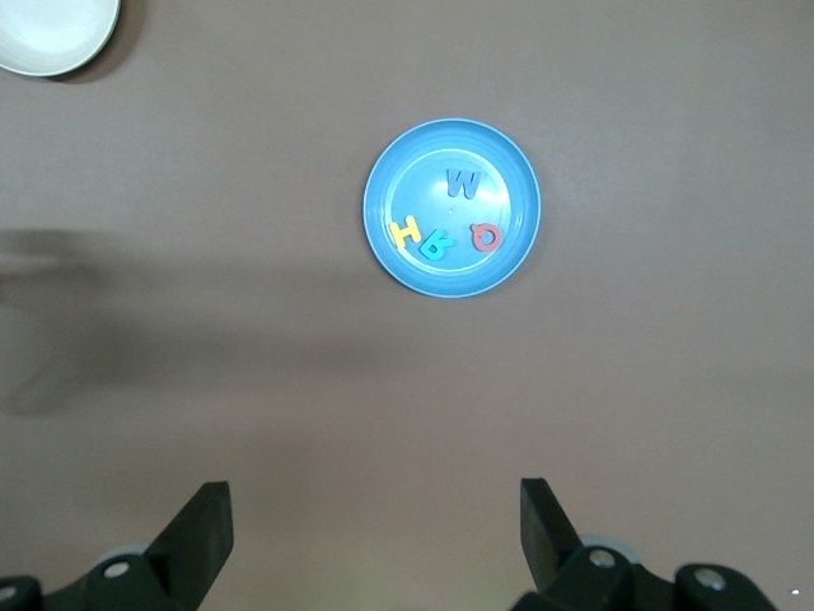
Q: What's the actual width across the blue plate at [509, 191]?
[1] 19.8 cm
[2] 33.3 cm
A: [1] 19.8 cm
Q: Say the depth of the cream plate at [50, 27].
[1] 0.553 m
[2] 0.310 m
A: [1] 0.553 m
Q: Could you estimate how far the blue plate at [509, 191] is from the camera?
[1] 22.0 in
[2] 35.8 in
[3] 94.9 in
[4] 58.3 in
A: [1] 22.0 in
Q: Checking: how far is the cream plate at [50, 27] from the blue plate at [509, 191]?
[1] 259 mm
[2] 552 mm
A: [2] 552 mm
